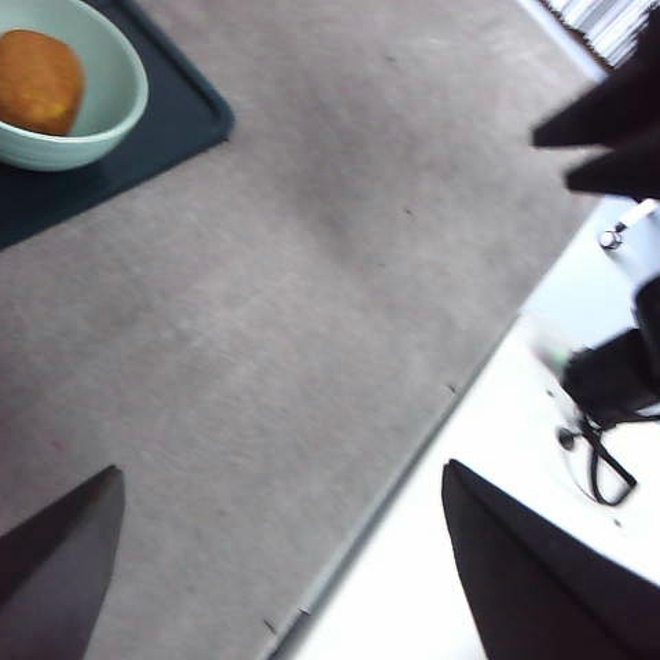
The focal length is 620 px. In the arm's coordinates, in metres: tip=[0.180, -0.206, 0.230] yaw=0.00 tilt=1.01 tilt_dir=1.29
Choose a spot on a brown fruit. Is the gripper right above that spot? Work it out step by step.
Brown fruit: at (28, 83)
Spot straight below the gripper: (98, 635)
Error right in the image ≈ -0.093 m
Error up in the image ≈ 0.264 m
Image right, in the arm's axes = (cos(yaw), sin(yaw)) = (cos(0.00), sin(0.00)) = (1.000, 0.000)
Image up, in the arm's axes = (-sin(yaw), cos(yaw)) = (0.000, 1.000)
Move = error right × image right + error up × image up = -0.093 × (1.000, 0.000) + 0.264 × (0.000, 1.000) = (-0.093, 0.264) m
Goal = tip + move = (0.180, -0.206) + (-0.093, 0.264) = (0.087, 0.058) m
Distance to move = √((-0.093)² + 0.264²) = 0.280 m
Lined up (within 0.02 m)? 0.280 ≥ 0.02, so no
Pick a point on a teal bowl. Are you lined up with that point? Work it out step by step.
Teal bowl: at (117, 124)
Spot straight below the gripper: (98, 635)
Error right in the image ≈ -0.042 m, ignoring height (the point only appears right of the landing spot because of the viewpoint)
Error up in the image ≈ 0.264 m
Image right, in the arm's axes = (cos(yaw), sin(yaw)) = (cos(0.00), sin(0.00)) = (1.000, 0.000)
Image up, in the arm's axes = (-sin(yaw), cos(yaw)) = (0.000, 1.000)
Move = error right × image right + error up × image up = -0.042 × (1.000, 0.000) + 0.264 × (0.000, 1.000) = (-0.042, 0.264) m
Goal = tip + move = (0.180, -0.206) + (-0.042, 0.264) = (0.138, 0.058) m
Distance to move = √((-0.042)² + 0.264²) = 0.267 m
Lined up (within 0.02 m)? 0.267 ≥ 0.02, so no
